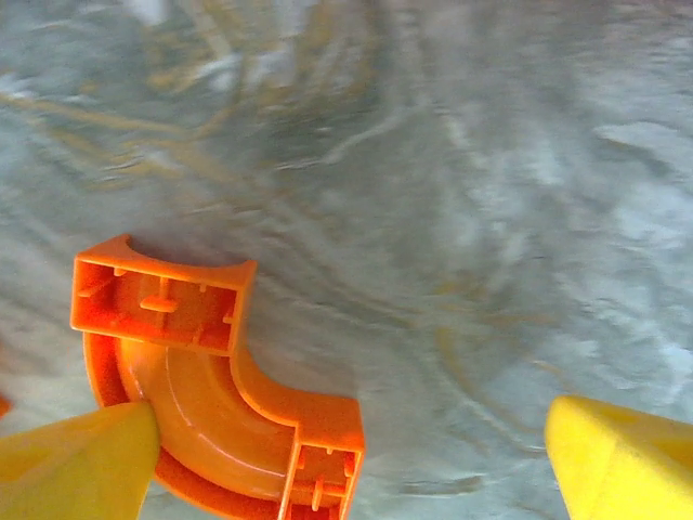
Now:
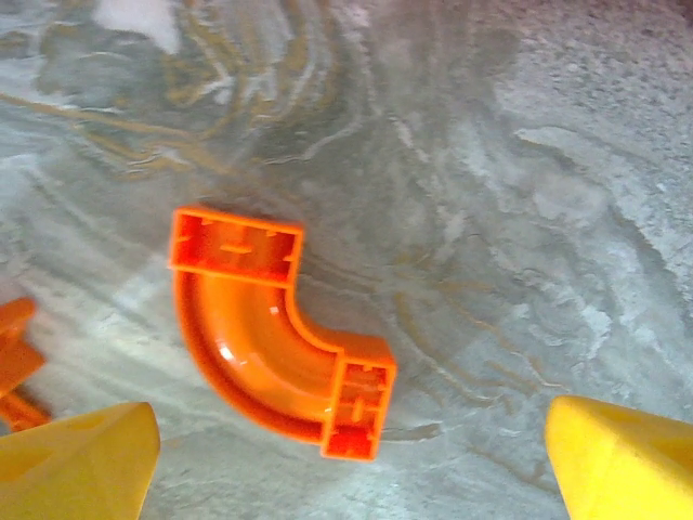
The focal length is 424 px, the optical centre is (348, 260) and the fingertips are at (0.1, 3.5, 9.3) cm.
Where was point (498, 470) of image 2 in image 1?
out of view
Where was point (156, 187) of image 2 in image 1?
[138, 199]
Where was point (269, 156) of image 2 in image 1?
[282, 159]
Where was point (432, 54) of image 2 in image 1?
[497, 25]
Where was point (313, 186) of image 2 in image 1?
[338, 198]
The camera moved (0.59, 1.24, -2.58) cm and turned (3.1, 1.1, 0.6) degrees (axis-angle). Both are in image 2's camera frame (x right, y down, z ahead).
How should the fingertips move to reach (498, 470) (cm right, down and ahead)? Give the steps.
In image 1: out of view, so can't triangulate
Depth by eye ≈ 15.0 cm
Right of the camera = (x - centre x) · depth / focal length = (498 - 348) · 15.0 / 424 = 5.3 cm
Down from the camera = (y - centre y) · depth / focal length = (470 - 260) · 15.0 / 424 = 7.4 cm
Offset = (right, down, depth) - fingertips = (5.3, 7.4, 15.0) - (0.1, 3.5, 9.3) = (5.2, 3.9, 5.7) cm
Between the fingers? no
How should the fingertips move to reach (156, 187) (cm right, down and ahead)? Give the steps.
In image 1: (138, 199)
Lens distortion: small
With the camera's turn undone = (138, 199) rotated by (-3.1, -1.1, -0.6) degrees = (129, 224)
Parallax in y = 224 - 187 = 37 px
Pixels from centre = 224 - 260 = -36 px
Depth = (focal length · move down - pixels from centre · move ahead) / parallax = (424 · 1.24 - (-36) · (-2.58)) / 37 = (525.76 - 92.88) / 37 = 432.88 / 37 = 11.7 cm
Right of the camera = (x - centre x) · depth / focal length = (156 - 348) · 11.7 / 424 = -5.3 cm
Down from the camera = (y - centre y) · depth / focal length = (187 - 260) · 11.7 / 424 = -2.0 cm
Offset = (right, down, depth) - fingertips = (-5.3, -2.0, 11.7) - (0.1, 3.5, 9.3) = (-5.4, -5.5, 2.4) cm
Between the fingers? no
